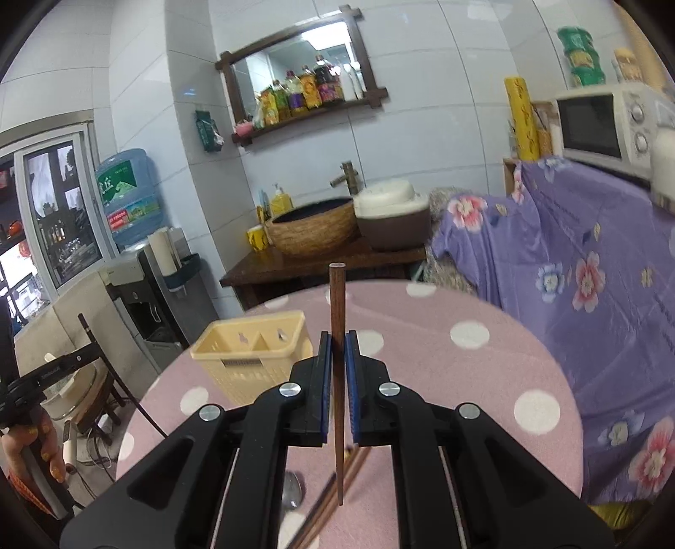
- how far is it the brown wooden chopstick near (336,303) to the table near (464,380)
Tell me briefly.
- 12.0 inches or so.
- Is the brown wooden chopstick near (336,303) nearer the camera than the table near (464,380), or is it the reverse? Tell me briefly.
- Going with the brown wooden chopstick.
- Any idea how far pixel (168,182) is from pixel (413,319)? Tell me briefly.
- It's about 42.2 inches.
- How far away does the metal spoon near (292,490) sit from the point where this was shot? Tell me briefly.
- Close to 8.4 inches.
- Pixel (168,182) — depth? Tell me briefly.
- Roughly 35.0 inches from the viewpoint.
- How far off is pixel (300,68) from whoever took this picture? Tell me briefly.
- I'd estimate 37.3 inches.
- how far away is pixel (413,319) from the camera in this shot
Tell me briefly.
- Around 18.8 inches.
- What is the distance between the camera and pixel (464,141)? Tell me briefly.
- Estimated at 38.3 inches.
